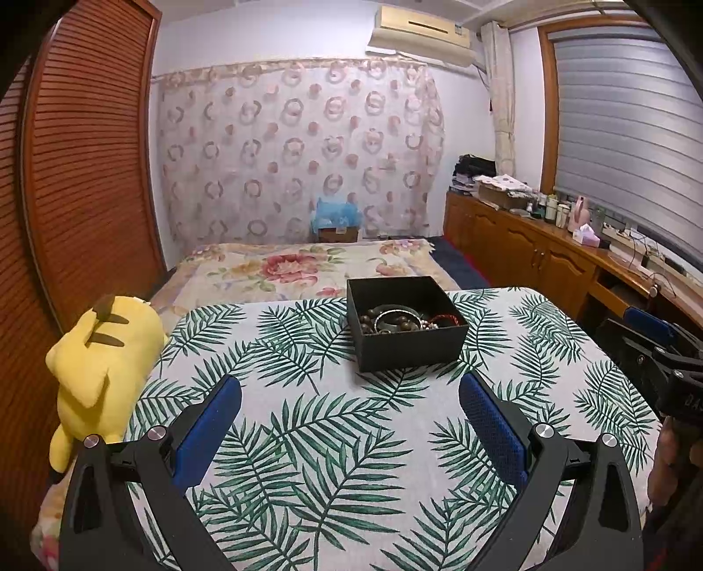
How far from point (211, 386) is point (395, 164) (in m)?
2.146

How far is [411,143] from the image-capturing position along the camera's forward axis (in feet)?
6.230

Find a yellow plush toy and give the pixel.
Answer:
[99, 365]

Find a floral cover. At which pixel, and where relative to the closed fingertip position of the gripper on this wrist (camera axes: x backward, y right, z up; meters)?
(299, 268), offset (-1.087, -0.237, 0.174)

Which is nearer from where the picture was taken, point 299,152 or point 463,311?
point 463,311

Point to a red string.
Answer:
(446, 316)

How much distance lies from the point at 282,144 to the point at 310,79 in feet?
1.922

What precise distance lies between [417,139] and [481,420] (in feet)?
7.539

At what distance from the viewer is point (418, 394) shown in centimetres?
27.8

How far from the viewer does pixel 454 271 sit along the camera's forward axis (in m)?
1.231

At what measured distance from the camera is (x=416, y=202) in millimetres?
2153

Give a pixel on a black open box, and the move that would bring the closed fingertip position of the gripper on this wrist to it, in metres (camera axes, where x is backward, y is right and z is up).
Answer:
(411, 347), offset (-0.164, 0.067, -0.020)

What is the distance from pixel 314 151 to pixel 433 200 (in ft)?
3.611

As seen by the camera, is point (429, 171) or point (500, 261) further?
point (429, 171)

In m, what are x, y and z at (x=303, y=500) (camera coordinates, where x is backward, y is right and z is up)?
(-0.174, -0.039, -0.165)

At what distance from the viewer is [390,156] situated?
194.6 centimetres

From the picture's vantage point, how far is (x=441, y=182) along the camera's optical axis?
7.009 ft

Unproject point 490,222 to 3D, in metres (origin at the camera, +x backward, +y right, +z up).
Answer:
(-1.689, 0.991, 0.548)

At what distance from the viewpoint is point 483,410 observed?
8.7 centimetres

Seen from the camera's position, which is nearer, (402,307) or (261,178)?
(402,307)

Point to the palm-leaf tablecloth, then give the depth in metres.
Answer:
(334,422), 0.247 metres

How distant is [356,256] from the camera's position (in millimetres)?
1341
